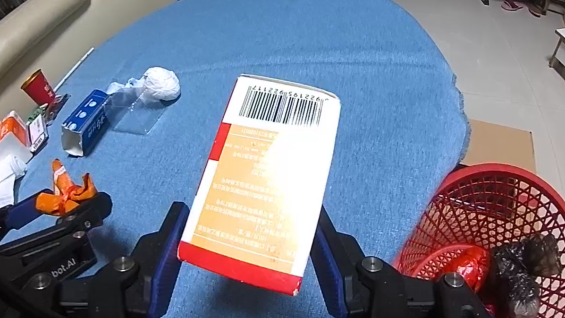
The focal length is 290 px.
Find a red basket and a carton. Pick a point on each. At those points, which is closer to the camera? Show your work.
Red basket: pixel (481, 204), depth: about 22.6 cm
Carton: pixel (256, 208), depth: about 9.0 cm
Depths: 9.0 < 22.6
Closer: carton
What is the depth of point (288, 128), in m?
0.100
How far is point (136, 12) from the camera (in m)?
0.869
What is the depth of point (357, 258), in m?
0.077
